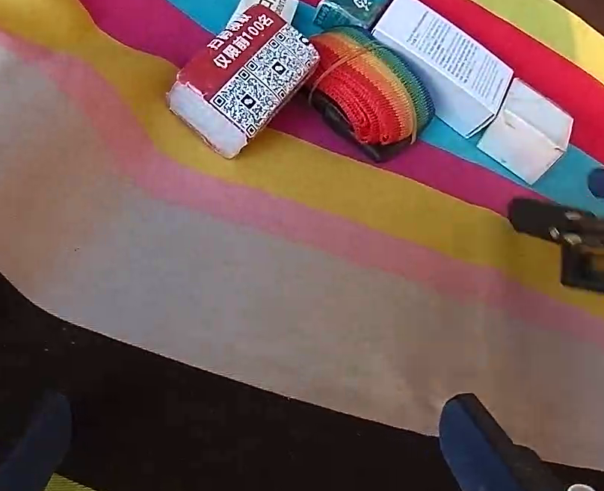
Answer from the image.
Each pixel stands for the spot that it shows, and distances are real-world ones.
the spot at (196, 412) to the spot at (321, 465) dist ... 4 cm
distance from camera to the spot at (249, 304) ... 15 cm
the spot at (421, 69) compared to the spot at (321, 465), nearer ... the spot at (321, 465)
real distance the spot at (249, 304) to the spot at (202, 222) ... 4 cm
